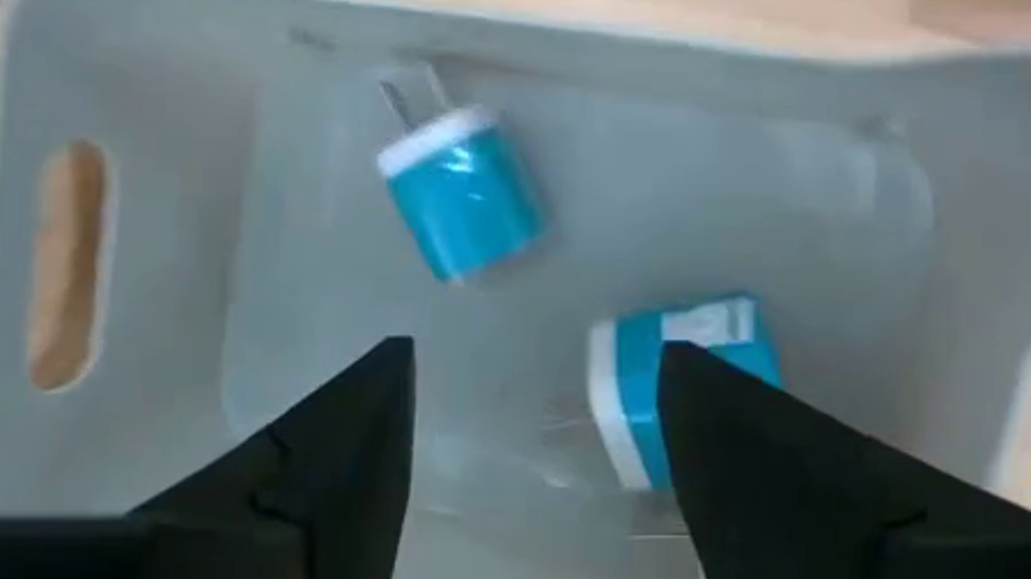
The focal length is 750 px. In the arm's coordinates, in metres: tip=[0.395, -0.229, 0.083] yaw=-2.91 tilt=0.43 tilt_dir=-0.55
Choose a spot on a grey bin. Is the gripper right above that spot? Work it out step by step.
Grey bin: at (944, 201)
Spot straight below the gripper: (615, 294)
Error right in the image: about 0.072 m
Error up in the image: about 0.024 m
Image right, in the arm's axes = (cos(yaw), sin(yaw)) = (cos(-2.91), sin(-2.91)) = (-0.973, -0.230)
Image up, in the arm's axes = (-sin(yaw), cos(yaw)) = (0.230, -0.973)
Move = error right * image right + error up * image up = 0.072 * (-0.973, -0.230) + 0.024 * (0.230, -0.973) = (-0.065, -0.040) m
Goal = tip + move = (0.395, -0.229) + (-0.065, -0.040) = (0.330, -0.269) m
Distance to move = sqrt((-0.065)^2 + (-0.040)^2) = 0.076 m
Lined up (within 0.02 m)? 0.076 >= 0.02, so no
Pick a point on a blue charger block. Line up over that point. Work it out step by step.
Blue charger block: at (722, 322)
Spot straight below the gripper: (615, 294)
Error right in the image: about 0.026 m
Error up in the image: about -0.003 m
Image right, in the arm's axes = (cos(yaw), sin(yaw)) = (cos(-2.91), sin(-2.91)) = (-0.973, -0.230)
Image up, in the arm's axes = (-sin(yaw), cos(yaw)) = (0.230, -0.973)
Move = error right * image right + error up * image up = 0.026 * (-0.973, -0.230) + (-0.003) * (0.230, -0.973) = (-0.026, -0.003) m
Goal = tip + move = (0.395, -0.229) + (-0.026, -0.003) = (0.369, -0.232) m
Distance to move = sqrt((-0.026)^2 + (-0.003)^2) = 0.026 m
Lined up before moving (within 0.02 m)? 0.026 >= 0.02, so no
